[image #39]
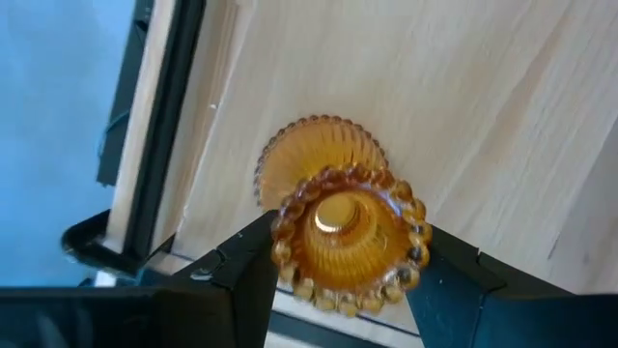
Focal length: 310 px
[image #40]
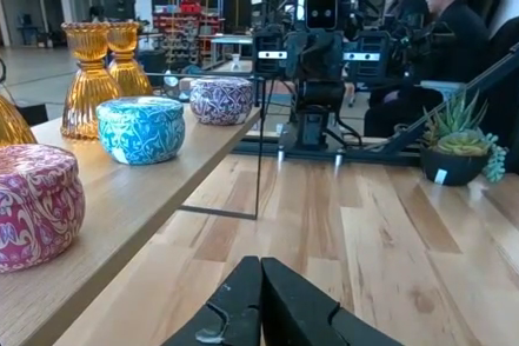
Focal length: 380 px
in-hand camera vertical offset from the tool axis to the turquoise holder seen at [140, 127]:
2.2 centimeters up
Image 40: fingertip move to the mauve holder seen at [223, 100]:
1.3 centimeters left, 3.4 centimeters up and 27.9 centimeters forward
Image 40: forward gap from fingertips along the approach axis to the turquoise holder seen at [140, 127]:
17.1 centimeters
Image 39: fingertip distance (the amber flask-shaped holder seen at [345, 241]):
2.2 centimeters
